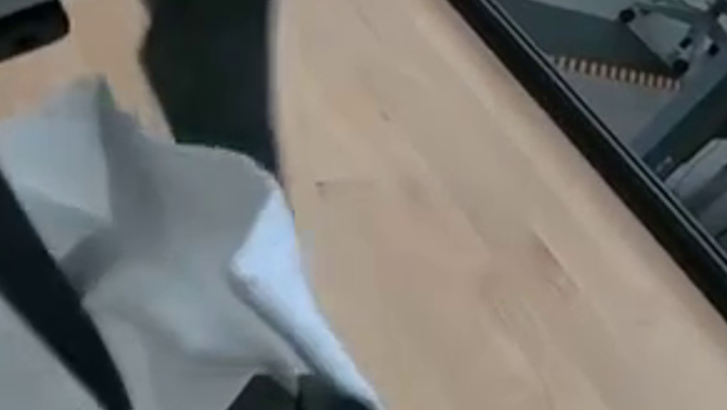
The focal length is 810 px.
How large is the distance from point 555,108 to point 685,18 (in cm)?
376.0

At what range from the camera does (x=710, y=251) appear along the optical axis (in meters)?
0.541

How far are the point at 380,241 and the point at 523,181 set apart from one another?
0.152 m

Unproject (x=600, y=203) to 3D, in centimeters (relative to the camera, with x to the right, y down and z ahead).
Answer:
(14.9, 0.1, 55.4)

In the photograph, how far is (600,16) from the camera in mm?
3804

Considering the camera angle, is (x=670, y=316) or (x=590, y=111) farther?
(x=590, y=111)

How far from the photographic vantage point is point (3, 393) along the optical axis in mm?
222

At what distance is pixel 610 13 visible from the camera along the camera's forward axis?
3.896 metres

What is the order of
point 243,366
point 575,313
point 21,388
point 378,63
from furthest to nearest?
point 378,63 > point 575,313 > point 21,388 > point 243,366

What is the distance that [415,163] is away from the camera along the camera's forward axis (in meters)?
0.472

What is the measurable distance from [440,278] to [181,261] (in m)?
0.278

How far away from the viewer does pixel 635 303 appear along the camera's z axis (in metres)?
0.487

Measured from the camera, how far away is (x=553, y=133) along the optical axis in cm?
59.4

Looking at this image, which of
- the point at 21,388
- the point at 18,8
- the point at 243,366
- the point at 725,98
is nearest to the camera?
the point at 243,366

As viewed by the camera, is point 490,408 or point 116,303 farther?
point 490,408

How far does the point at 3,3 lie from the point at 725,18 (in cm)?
426.6

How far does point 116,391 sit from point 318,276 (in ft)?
0.744

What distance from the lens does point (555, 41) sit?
3.333 meters

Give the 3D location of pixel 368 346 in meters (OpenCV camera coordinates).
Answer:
(0.001, 0.061, 0.348)

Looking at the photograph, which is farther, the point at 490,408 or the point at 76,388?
the point at 490,408

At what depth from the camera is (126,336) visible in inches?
5.71

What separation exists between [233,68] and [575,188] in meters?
0.423

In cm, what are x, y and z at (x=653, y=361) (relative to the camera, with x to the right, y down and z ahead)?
(15.1, 8.4, 45.5)
